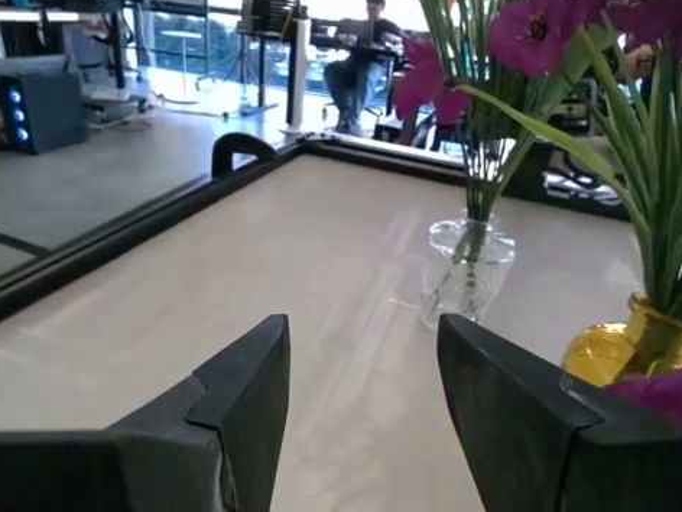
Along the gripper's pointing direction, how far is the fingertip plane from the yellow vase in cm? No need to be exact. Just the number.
9
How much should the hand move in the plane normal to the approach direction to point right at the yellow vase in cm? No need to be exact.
14 right, 6 down
